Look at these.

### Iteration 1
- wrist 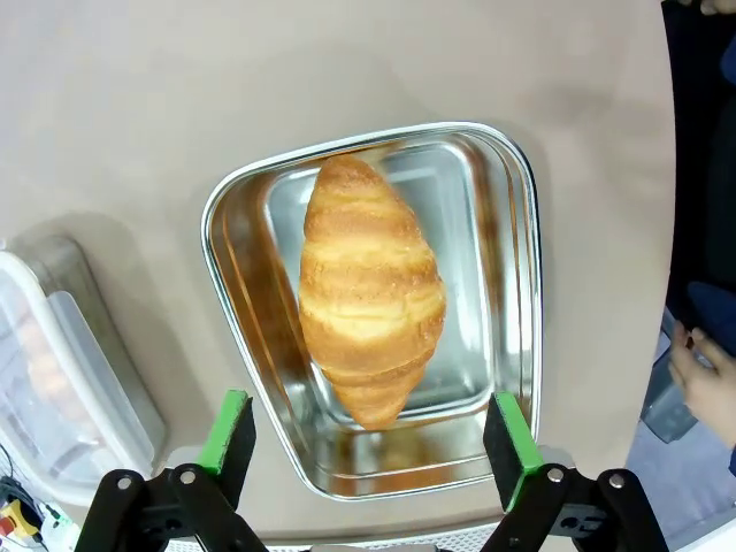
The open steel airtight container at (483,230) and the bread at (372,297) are 2.7 inches apart.
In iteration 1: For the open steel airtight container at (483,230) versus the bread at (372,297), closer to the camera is the bread.

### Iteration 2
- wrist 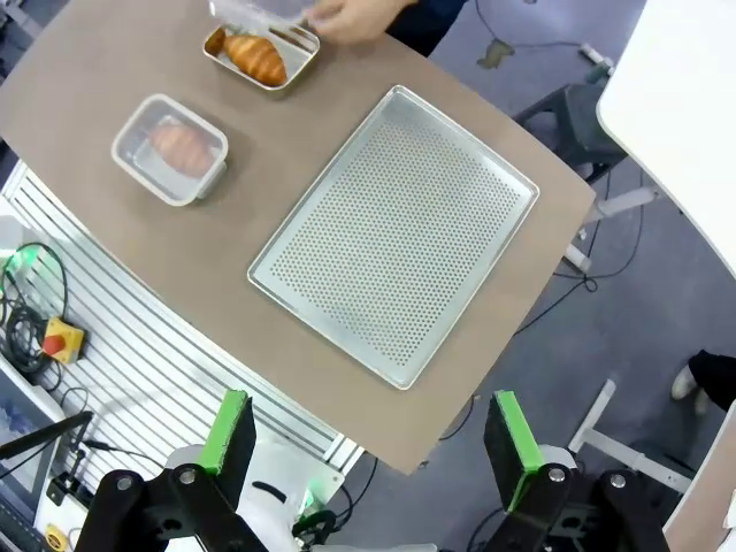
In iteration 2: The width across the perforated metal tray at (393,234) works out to 12.1 inches.
